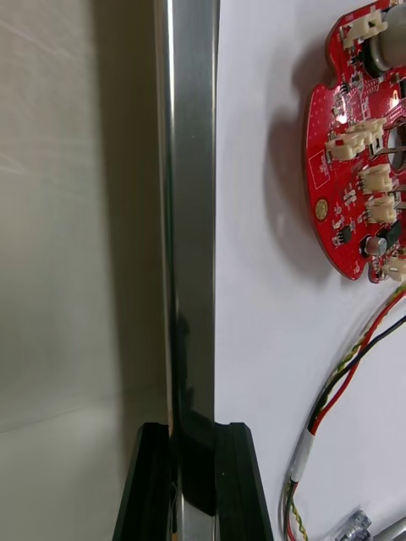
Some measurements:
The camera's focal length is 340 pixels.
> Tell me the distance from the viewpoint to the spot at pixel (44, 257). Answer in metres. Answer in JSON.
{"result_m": 0.084}
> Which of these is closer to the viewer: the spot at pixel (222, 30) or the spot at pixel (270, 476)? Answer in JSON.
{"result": "spot at pixel (222, 30)"}
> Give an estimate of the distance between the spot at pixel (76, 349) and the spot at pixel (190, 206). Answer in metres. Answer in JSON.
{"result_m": 0.053}
